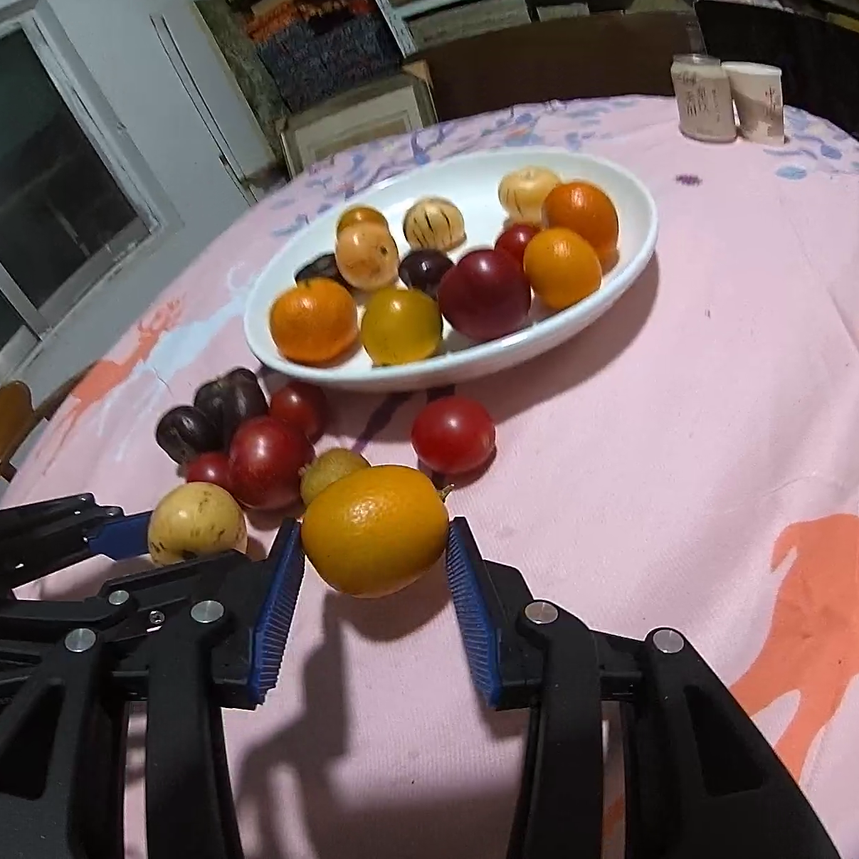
(1) If the camera pans steadily, which direction, left or right, makes the orange fruit at pixel x=561, y=262 drop out of view soonest?
Solution: Left.
(2) Is `depth(the yellowish fruit at pixel x=375, y=529) - depth(the orange fruit at pixel x=561, y=262)` positive or negative?
Solution: Negative.
(3) Always grabbing the rightmost remaining item in view, which of the orange fruit at pixel x=561, y=262 or the yellowish fruit at pixel x=375, y=529 gets picked second?
Solution: The yellowish fruit.
